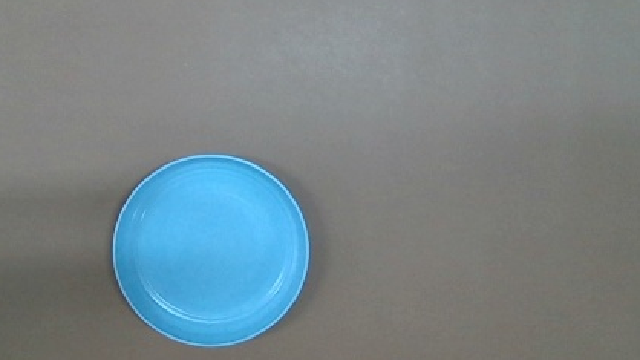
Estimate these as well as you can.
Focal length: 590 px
Quick check: width of the blue plate? No need to be exact. -> The true width of the blue plate is 0.20 metres.
Quick one: depth of the blue plate? No need to be exact. -> Seen from the camera, the blue plate lies at a depth of 0.62 metres.
